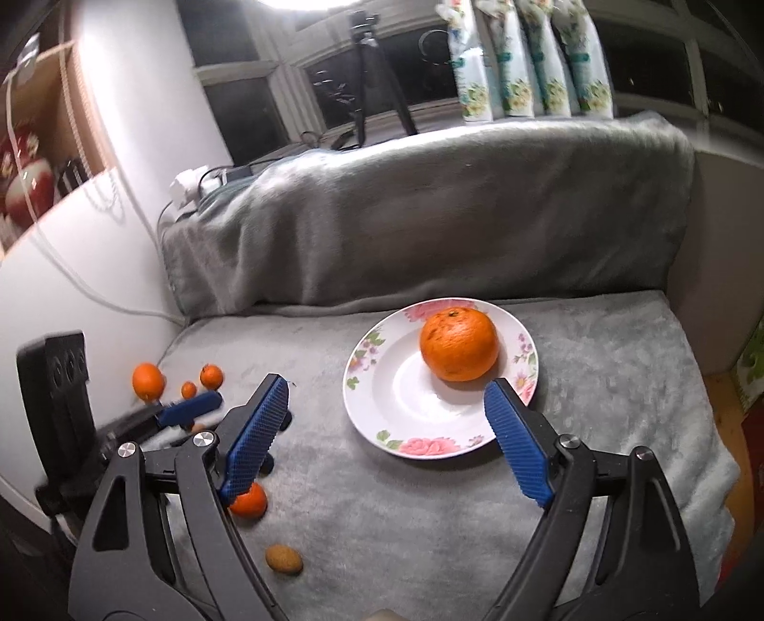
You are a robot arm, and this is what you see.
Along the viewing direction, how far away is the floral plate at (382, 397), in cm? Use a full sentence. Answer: The estimated depth of the floral plate at (382, 397) from the camera is 26.8 centimeters.
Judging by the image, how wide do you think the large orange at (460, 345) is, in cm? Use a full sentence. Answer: The span of the large orange at (460, 345) from edge to edge is 7.4 centimeters.
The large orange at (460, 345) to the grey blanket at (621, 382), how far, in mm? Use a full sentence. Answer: A string stretched from the large orange at (460, 345) to the grey blanket at (621, 382) would measure 163 millimeters.
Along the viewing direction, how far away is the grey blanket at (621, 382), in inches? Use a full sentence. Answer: The grey blanket at (621, 382) lies at roughly 7.7 inches from the camera.
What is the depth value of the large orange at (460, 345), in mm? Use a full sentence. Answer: The large orange at (460, 345) is at a depth of 232 millimeters.
